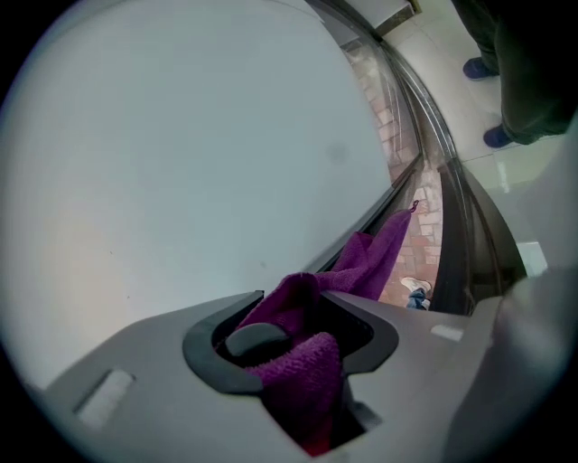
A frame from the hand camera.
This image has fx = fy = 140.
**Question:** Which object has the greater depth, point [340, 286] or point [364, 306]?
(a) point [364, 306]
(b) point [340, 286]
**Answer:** (b) point [340, 286]

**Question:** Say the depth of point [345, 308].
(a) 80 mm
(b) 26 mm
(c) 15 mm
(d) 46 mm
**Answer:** (a) 80 mm

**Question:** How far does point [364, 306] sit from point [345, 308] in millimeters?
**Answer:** 13 mm

